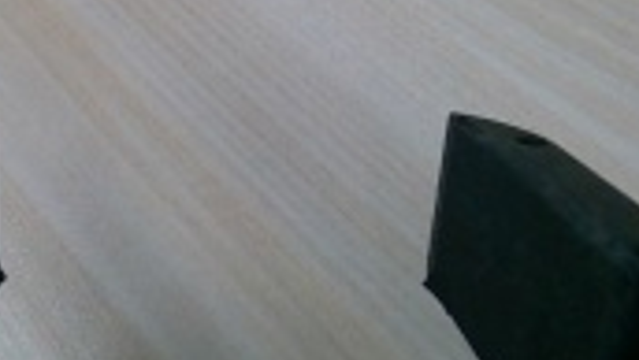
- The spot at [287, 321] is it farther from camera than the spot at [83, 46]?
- No.
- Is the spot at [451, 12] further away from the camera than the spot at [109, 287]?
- Yes.
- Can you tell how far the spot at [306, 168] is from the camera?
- 146mm.
